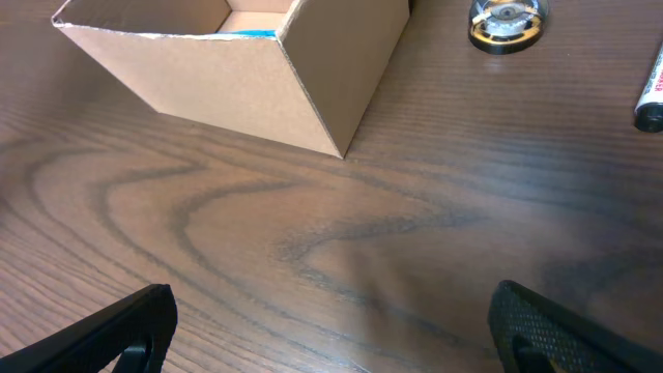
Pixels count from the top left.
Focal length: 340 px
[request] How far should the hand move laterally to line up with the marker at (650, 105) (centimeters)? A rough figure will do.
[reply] Right by 16 centimeters
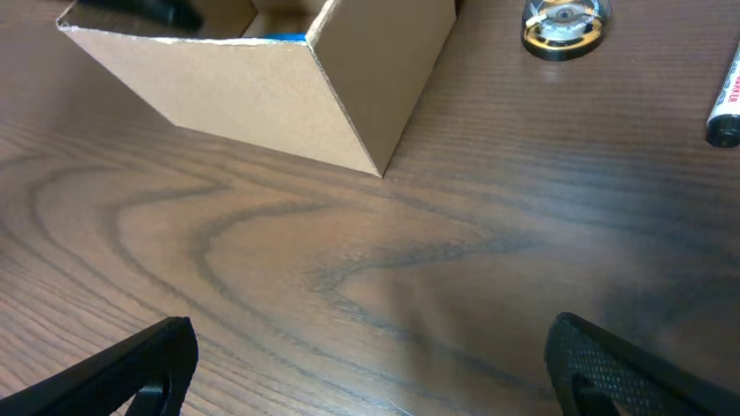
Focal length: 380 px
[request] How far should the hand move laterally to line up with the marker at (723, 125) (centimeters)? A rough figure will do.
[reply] Right by 16 centimeters
